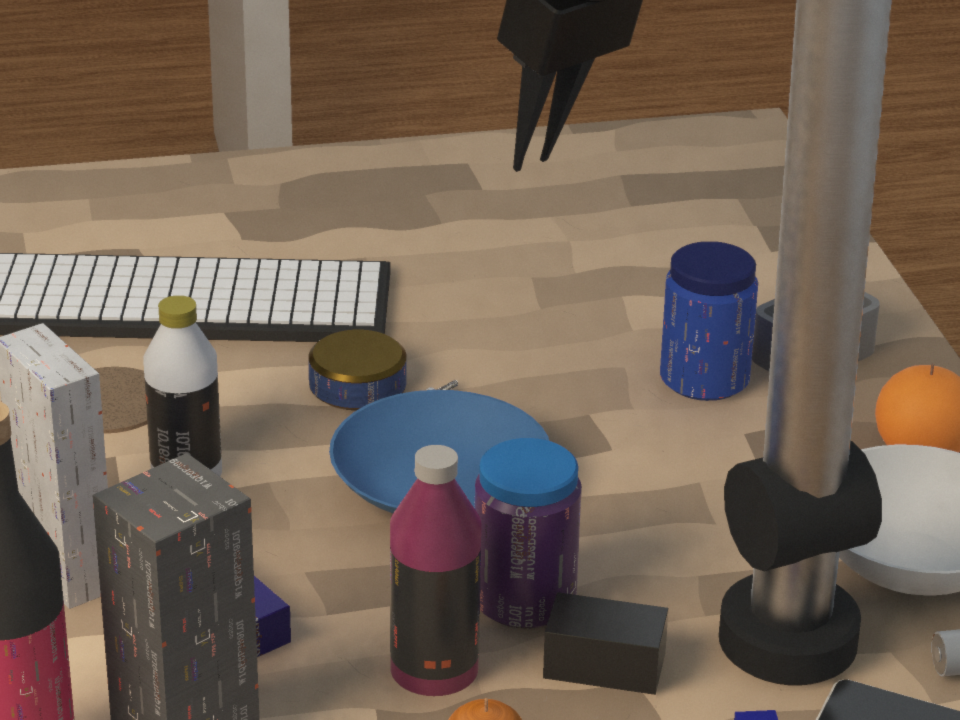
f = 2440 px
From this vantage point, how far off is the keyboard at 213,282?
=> ~2.25 meters
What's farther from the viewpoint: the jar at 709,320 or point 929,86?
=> Point 929,86
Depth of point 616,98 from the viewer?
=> ~4.67 meters
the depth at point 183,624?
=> ~1.61 meters
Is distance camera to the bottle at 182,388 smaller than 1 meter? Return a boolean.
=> False
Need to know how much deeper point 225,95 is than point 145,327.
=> ~2.03 meters
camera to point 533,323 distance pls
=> ~2.23 meters
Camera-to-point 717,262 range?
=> ~2.08 meters
